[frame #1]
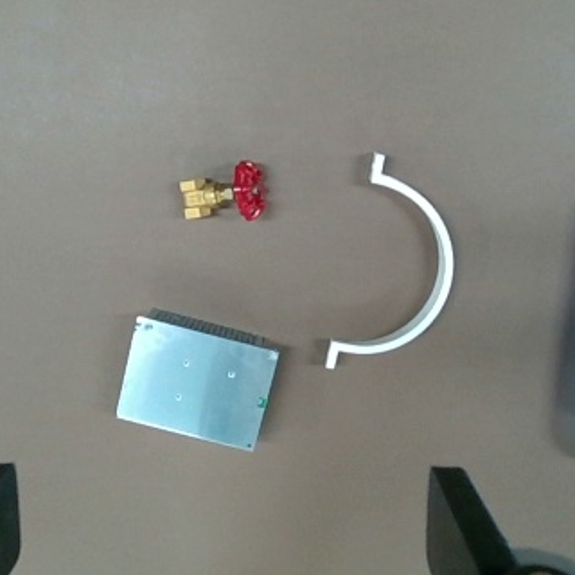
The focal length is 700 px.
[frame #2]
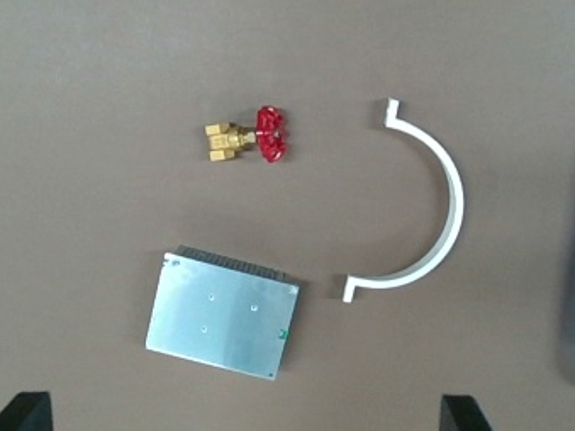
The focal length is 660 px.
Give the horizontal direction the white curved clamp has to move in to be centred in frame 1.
left

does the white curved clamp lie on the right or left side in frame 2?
right

